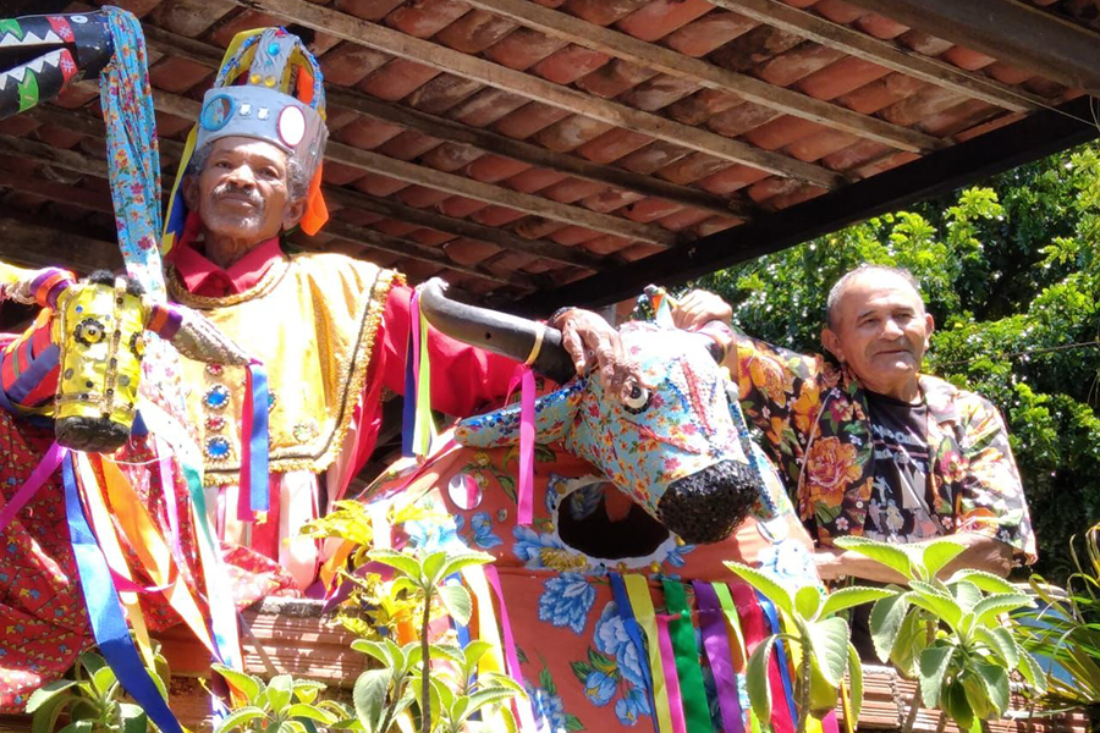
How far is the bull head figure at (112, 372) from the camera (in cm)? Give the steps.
Edges: (59, 359), (251, 359)
Physical size ≈ 28.0 cm
Size in pixels = 251 - 59 = 192 px
Focal length ≈ 1870 px
Depth = focal length × physical size / size in pixels = 1870 × 28.0 / 192 = 272.7 cm
